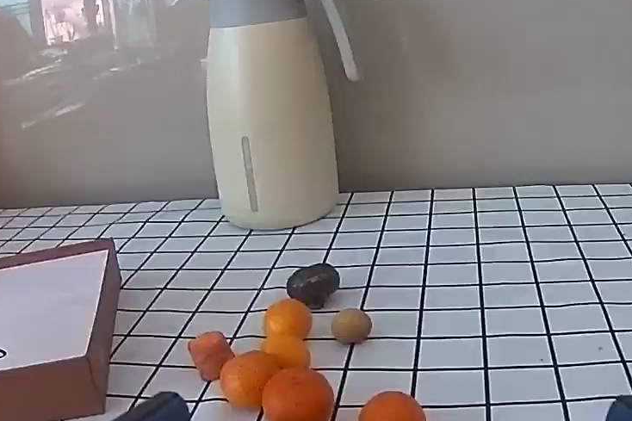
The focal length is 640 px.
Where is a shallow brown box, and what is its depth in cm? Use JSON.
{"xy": [2, 341], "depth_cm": 46.4}
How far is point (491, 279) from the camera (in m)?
0.528
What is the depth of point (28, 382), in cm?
35.7
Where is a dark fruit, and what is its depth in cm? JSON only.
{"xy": [312, 287], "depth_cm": 49.1}
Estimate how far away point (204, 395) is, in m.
0.402
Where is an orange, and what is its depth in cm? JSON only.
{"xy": [298, 399], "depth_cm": 35.0}
